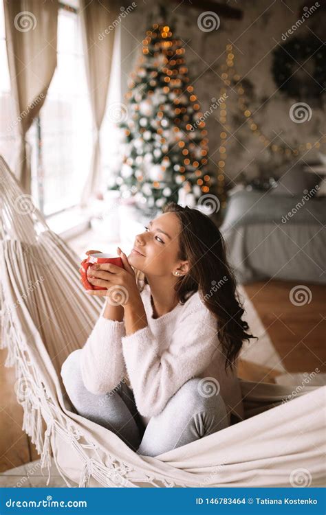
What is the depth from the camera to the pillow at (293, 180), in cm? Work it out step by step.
Edge pixels: (277, 180), (321, 180)
Real span across the line of sight ≈ 30.1 cm
Span in the image = 321 − 277 = 44 px
Focal length ≈ 510 px
Depth = focal length × real span ÷ span in the image = 510 × 30.1 ÷ 44 = 348.9 cm
